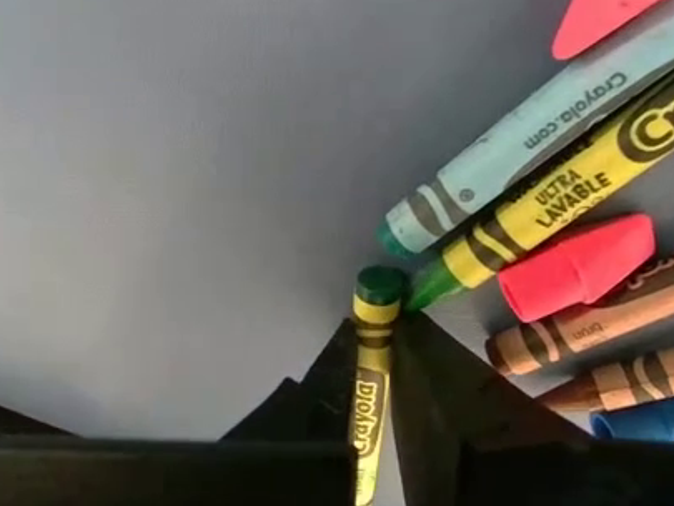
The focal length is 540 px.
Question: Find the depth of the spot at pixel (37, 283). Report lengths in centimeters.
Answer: 11.6 centimeters

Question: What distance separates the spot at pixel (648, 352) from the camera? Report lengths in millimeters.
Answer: 110 millimeters

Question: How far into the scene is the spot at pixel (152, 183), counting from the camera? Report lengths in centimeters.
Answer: 9.7 centimeters

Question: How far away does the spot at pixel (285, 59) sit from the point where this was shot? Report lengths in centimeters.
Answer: 8.1 centimeters

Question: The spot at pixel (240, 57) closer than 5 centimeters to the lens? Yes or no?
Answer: no

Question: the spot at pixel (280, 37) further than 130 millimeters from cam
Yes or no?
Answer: no

